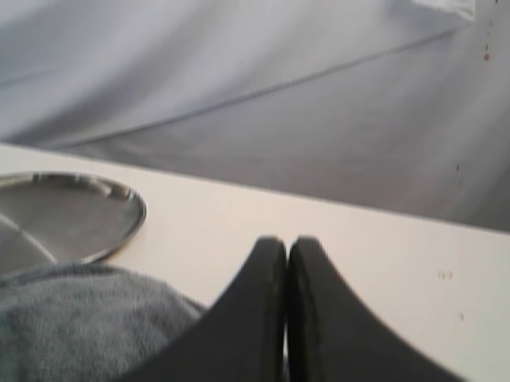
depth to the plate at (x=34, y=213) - 25.3 inches
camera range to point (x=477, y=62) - 43.4 inches
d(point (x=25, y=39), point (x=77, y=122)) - 8.7 inches
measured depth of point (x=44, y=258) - 21.9 inches
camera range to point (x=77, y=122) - 53.0 inches
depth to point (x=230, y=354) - 2.8 inches
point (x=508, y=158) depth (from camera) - 45.6 inches
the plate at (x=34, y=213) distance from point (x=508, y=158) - 37.7 inches
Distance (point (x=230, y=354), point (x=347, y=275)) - 19.7 inches
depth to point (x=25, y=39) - 50.3 inches
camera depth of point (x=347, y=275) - 21.9 inches
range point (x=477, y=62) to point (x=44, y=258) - 36.5 inches
